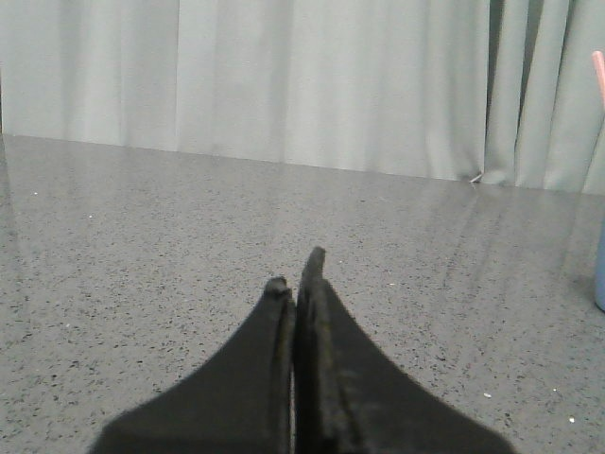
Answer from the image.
Q1. Between pixel (453, 279) and pixel (61, 105), which is nearer the lens?
A1. pixel (453, 279)

Q2. How far is pixel (38, 111) from where the picture was taken? Answer in meters. Roughly is fine.
A2. 0.78 m

Q3. Pixel (297, 340) is how far from the camera? Answer in meters. Roughly is fine.
A3. 0.11 m

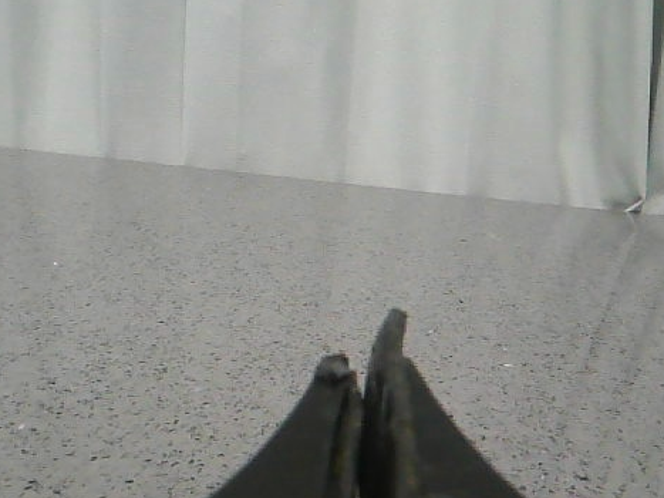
Q4. Between pixel (182, 366) and pixel (330, 179), which is nearer the lens?
A4. pixel (182, 366)

Q5. How far is pixel (174, 376) from where the picture was taken? Answer in meters. Roughly is fine.
A5. 0.35 m

Q6. Pixel (296, 268) is how far from the camera? Answer in meters. Roughly is fine.
A6. 0.51 m

